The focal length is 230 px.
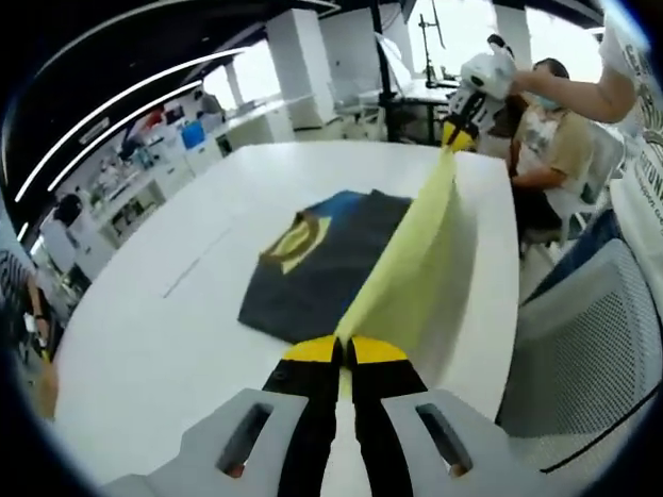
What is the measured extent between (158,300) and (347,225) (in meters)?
0.434

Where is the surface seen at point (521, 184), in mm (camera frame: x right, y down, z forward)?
(796, -264, 669)

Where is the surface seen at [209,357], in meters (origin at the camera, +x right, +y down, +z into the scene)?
(-0.180, 0.159, 0.268)

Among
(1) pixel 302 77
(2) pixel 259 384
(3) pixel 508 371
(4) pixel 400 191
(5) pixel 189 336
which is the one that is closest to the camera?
(3) pixel 508 371

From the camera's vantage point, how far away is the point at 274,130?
2.656 meters

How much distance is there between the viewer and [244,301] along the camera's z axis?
0.325 meters

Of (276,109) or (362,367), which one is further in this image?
(276,109)

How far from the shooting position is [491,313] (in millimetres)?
222

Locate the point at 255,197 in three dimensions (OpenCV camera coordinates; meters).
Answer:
(-0.203, -0.135, 0.571)

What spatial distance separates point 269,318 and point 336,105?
3440 millimetres

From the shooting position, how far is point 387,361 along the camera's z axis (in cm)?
8.4

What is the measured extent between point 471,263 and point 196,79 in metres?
7.016

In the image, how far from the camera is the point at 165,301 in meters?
0.368

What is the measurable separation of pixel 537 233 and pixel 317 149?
1002 millimetres

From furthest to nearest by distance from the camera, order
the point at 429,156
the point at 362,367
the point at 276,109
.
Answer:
the point at 276,109, the point at 429,156, the point at 362,367

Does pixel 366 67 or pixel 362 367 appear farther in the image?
pixel 366 67

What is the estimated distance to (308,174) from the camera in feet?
1.968

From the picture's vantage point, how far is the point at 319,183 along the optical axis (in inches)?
21.40

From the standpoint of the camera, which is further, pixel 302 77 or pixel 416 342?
pixel 302 77

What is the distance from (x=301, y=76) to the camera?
10.503ft

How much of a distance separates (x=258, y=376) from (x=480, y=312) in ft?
0.942

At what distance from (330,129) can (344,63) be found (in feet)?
5.558

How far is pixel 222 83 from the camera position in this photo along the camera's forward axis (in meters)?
4.158
